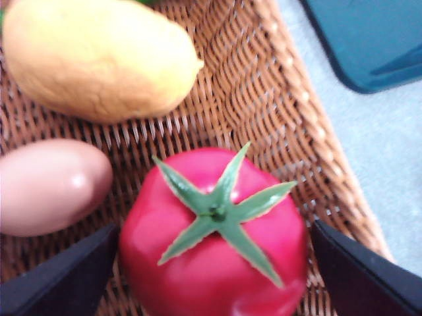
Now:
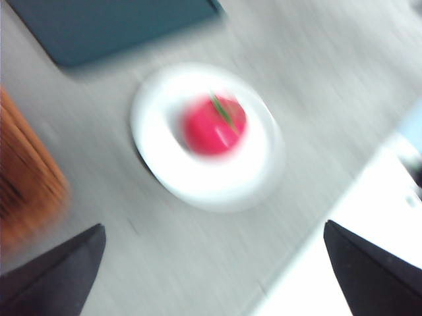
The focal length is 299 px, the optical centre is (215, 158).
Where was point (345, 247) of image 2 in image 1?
on the gripper
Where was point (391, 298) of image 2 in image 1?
on the gripper
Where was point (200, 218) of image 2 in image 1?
out of view
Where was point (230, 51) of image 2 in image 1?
out of view
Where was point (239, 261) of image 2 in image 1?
out of view
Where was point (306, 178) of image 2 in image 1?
out of view
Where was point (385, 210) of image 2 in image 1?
out of view
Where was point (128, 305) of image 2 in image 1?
out of view
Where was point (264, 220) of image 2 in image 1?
out of view
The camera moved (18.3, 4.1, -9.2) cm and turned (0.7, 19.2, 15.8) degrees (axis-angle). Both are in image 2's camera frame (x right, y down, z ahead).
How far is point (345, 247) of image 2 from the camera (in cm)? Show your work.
Same point in image 1: it moves with the camera, so can't triangulate
Depth ≈ 10.3 cm
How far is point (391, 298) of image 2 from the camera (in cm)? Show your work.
Same point in image 1: it moves with the camera, so can't triangulate
Depth ≈ 8.2 cm
